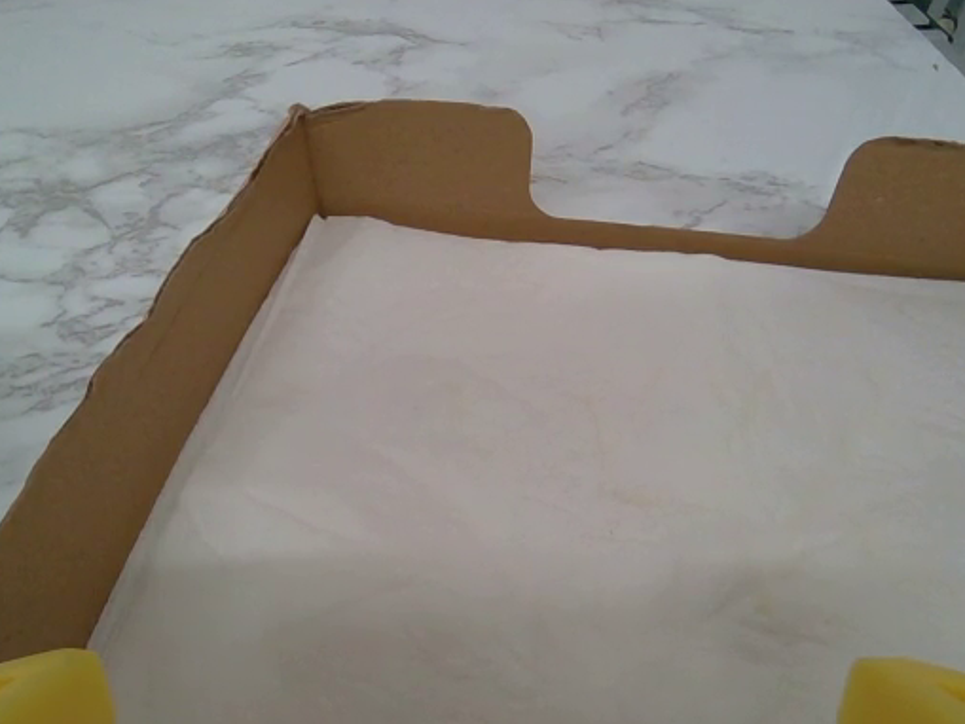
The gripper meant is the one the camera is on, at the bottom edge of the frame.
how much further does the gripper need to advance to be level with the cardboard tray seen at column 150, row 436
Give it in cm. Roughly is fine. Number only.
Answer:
6
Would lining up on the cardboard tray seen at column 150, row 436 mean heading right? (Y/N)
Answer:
N
